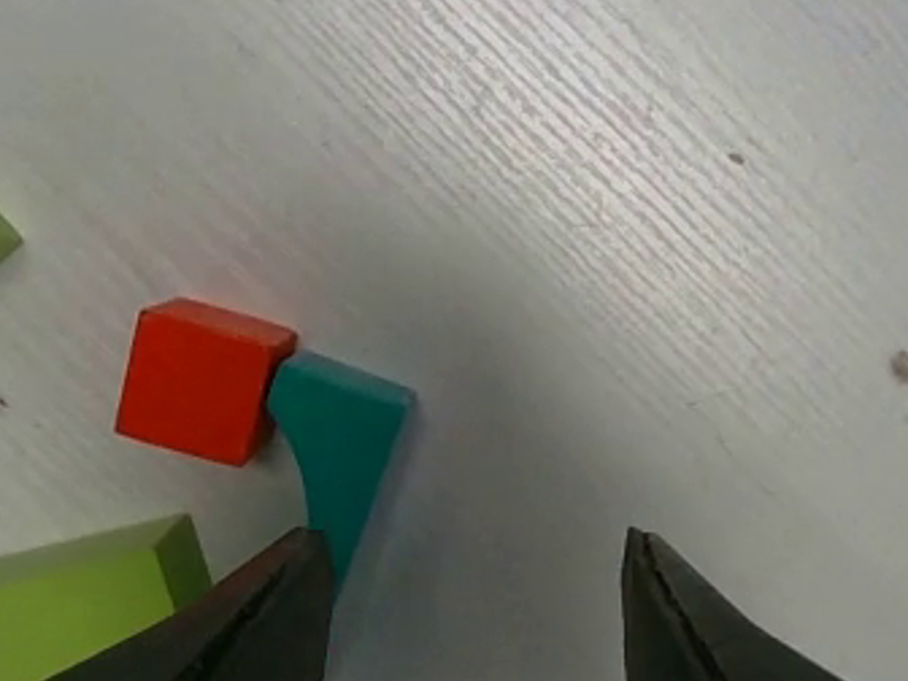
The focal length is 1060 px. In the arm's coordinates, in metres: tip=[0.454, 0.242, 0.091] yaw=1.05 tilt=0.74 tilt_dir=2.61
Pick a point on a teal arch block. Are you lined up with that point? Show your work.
Teal arch block: pixel (341, 414)
Going straight down, the gripper lands at: (483, 464)
Gap right in the image ≈ -0.026 m
Gap up in the image ≈ 0.014 m
Image right, in the arm's axes = (cos(yaw), sin(yaw)) = (cos(1.05), sin(1.05)) = (0.498, 0.867)
Image up, in the arm's axes = (-sin(yaw), cos(yaw)) = (-0.867, 0.498)
Move = gap right × image right + gap up × image up = -0.026 × (0.498, 0.867) + 0.014 × (-0.867, 0.498) = (-0.025, -0.016) m
Goal = tip + move = (0.454, 0.242) + (-0.025, -0.016) = (0.429, 0.226) m
Distance to move = √((-0.025)² + (-0.016)²) = 0.030 m
Lined up (within 0.02 m)? 0.030 ≥ 0.02, so no
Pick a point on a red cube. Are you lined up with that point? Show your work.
Red cube: pixel (204, 360)
Going straight down, the gripper lands at: (483, 464)
Gap right in the image ≈ -0.051 m
Gap up in the image ≈ 0.024 m
Image right, in the arm's axes = (cos(yaw), sin(yaw)) = (cos(1.05), sin(1.05)) = (0.498, 0.867)
Image up, in the arm's axes = (-sin(yaw), cos(yaw)) = (-0.867, 0.498)
Move = gap right × image right + gap up × image up = -0.051 × (0.498, 0.867) + 0.024 × (-0.867, 0.498) = (-0.046, -0.032) m
Goal = tip + move = (0.454, 0.242) + (-0.046, -0.032) = (0.408, 0.210) m
Distance to move = √((-0.046)² + (-0.032)²) = 0.056 m
Lined up (within 0.02 m)? 0.056 ≥ 0.02, so no
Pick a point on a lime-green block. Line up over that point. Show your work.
Lime-green block: pixel (17, 617)
Going straight down, the gripper lands at: (483, 464)
Gap right in the image ≈ -0.089 m
Gap up in the image ≈ -0.027 m
Image right, in the arm's axes = (cos(yaw), sin(yaw)) = (cos(1.05), sin(1.05)) = (0.498, 0.867)
Image up, in the arm's axes = (-sin(yaw), cos(yaw)) = (-0.867, 0.498)
Move = gap right × image right + gap up × image up = -0.089 × (0.498, 0.867) + (-0.027) × (-0.867, 0.498) = (-0.021, -0.091) m
Goal = tip + move = (0.454, 0.242) + (-0.021, -0.091) = (0.433, 0.151) m
Distance to move = √((-0.021)² + (-0.091)²) = 0.093 m
Lined up before moving (within 0.02 m)? 0.093 ≥ 0.02, so no
